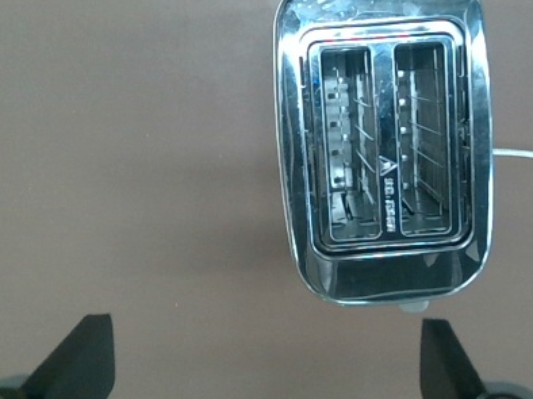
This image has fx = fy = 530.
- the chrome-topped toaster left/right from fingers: right: 7 centimeters
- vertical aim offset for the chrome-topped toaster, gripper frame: up: 4 centimeters
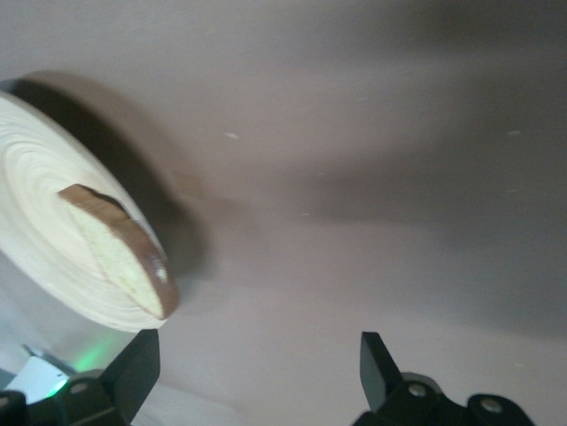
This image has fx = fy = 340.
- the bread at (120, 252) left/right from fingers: left: 13 centimeters
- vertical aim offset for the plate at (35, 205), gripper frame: up: 4 centimeters
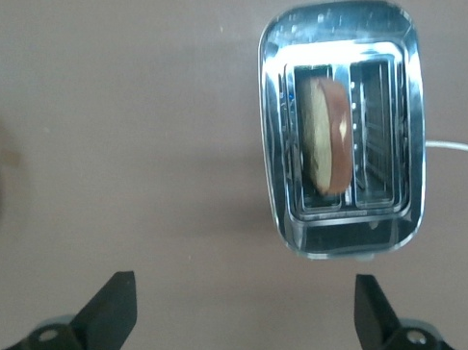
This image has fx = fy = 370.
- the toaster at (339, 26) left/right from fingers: right: 7 centimeters
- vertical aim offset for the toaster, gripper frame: up: 15 centimeters
